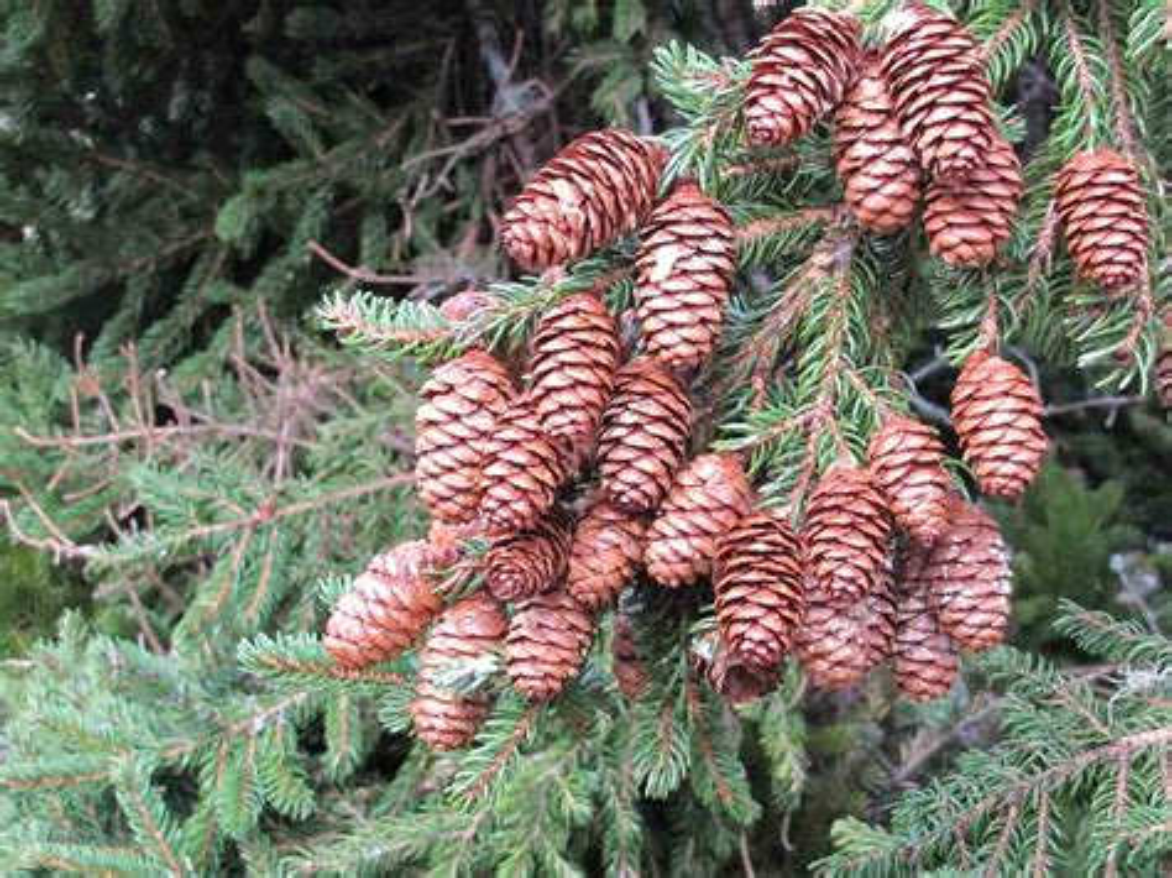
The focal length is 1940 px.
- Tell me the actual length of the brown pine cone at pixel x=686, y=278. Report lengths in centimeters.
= 4.8
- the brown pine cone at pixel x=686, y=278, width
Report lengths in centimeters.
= 2.4
